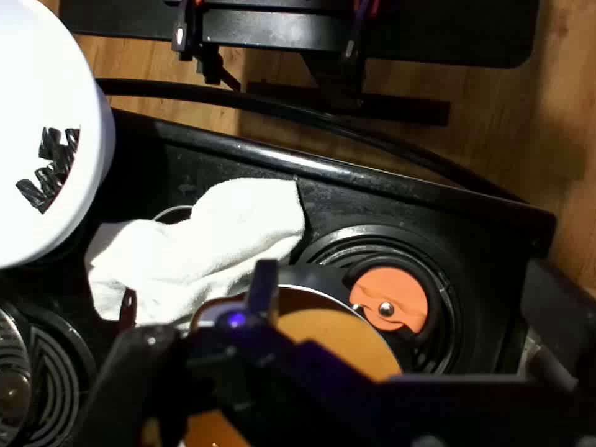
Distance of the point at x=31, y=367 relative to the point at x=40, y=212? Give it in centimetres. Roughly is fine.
20

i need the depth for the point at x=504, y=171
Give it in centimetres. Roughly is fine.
123

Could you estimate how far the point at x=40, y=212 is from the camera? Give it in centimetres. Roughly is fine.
57

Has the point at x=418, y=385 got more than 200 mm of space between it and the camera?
no

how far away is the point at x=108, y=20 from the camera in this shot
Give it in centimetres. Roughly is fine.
61

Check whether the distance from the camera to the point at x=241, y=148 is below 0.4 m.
no

